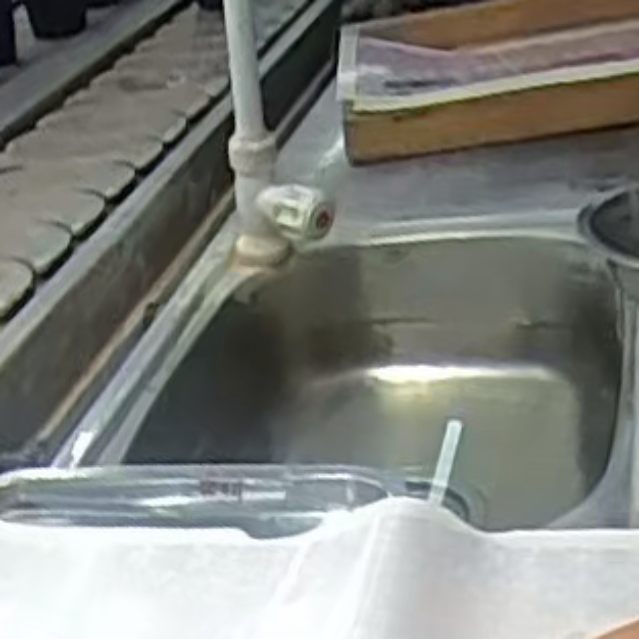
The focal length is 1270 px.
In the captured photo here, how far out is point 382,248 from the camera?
1025 millimetres

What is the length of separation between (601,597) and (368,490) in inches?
5.01

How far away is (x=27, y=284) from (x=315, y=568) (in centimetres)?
46.2

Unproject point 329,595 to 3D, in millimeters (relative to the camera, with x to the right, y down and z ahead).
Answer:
(5, 124, 563)

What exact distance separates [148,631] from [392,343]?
49.5 cm

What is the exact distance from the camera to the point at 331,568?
58.3 cm

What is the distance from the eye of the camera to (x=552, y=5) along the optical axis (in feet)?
4.964

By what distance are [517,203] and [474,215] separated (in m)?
0.045

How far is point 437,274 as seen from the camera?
3.340ft

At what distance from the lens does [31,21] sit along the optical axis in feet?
6.455

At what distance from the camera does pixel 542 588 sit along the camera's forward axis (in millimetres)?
569

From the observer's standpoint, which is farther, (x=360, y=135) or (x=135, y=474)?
(x=360, y=135)

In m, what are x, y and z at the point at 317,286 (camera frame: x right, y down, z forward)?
(-0.002, -0.025, 1.027)

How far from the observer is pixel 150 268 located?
111.2 cm

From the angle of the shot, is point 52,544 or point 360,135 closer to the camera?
point 52,544

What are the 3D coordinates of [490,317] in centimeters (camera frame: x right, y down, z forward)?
(13.6, 0.0, 102.0)

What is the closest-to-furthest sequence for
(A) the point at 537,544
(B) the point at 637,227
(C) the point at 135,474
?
(A) the point at 537,544
(C) the point at 135,474
(B) the point at 637,227

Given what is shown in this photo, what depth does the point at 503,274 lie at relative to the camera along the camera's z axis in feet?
3.289

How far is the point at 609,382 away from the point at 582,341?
0.042 meters

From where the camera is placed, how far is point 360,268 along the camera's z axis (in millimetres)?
1028

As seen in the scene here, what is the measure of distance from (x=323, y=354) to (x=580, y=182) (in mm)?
254

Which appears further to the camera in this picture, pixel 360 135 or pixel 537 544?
pixel 360 135

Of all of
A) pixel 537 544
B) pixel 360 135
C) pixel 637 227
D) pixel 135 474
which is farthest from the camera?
pixel 360 135
